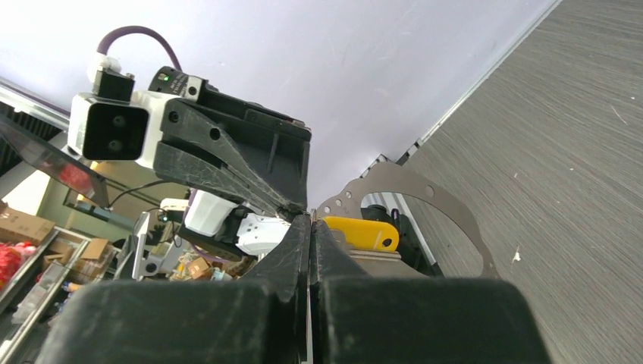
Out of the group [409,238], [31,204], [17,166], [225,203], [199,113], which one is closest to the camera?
[199,113]

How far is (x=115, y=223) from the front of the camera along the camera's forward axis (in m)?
4.064

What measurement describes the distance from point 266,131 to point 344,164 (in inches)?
22.74

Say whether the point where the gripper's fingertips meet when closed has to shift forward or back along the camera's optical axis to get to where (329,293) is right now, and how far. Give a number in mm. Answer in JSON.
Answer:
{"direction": "back", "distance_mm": 109}

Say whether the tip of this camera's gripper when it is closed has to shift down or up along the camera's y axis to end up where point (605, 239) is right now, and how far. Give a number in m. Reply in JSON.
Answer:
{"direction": "down", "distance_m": 0.038}

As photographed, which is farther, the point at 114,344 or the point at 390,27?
the point at 390,27

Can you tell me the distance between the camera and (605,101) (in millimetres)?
406

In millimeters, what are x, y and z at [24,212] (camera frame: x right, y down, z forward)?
(-3010, 273, 3330)

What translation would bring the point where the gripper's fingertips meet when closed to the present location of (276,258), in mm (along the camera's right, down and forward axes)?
(-9, 3, -54)

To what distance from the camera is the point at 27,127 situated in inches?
23.61

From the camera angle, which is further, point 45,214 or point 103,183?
point 45,214

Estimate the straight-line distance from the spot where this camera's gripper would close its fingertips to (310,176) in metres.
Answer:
0.662

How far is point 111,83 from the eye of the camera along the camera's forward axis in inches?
8.64

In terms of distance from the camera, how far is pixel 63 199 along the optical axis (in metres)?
3.904

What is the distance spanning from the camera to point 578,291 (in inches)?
13.32

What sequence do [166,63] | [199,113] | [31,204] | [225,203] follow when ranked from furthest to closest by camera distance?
[31,204], [166,63], [225,203], [199,113]

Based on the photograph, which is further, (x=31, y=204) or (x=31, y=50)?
(x=31, y=204)

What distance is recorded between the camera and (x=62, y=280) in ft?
10.341

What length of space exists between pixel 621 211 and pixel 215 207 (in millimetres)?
483

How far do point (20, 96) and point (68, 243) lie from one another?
361.9cm

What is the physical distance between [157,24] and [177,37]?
1.46 inches

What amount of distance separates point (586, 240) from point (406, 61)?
0.457m

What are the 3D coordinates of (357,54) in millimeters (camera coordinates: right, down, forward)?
(80, -263, 651)

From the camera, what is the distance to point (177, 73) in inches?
11.44

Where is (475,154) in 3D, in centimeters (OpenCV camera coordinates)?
(26.3, -5.3, 54.5)

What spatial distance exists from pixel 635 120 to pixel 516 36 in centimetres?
36.5

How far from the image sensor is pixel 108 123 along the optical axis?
0.217 metres
